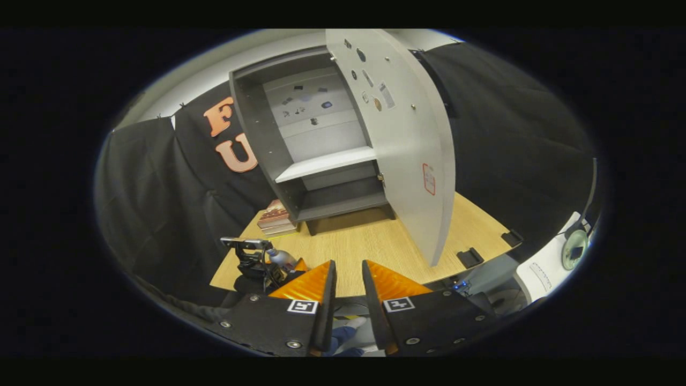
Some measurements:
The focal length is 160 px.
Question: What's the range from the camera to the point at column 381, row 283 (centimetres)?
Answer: Depth: 10 centimetres.

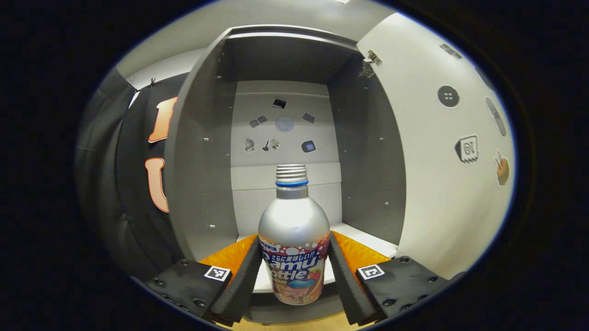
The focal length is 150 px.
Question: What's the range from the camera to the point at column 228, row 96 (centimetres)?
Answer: Depth: 36 centimetres.

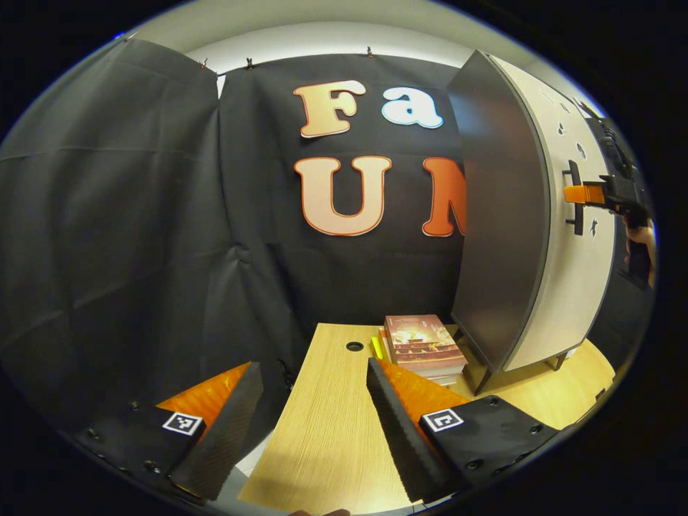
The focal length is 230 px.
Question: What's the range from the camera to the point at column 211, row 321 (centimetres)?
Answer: Depth: 63 centimetres.

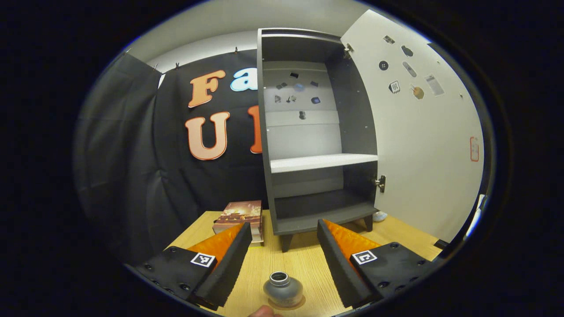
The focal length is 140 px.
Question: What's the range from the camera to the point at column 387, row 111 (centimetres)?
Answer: Depth: 32 centimetres.

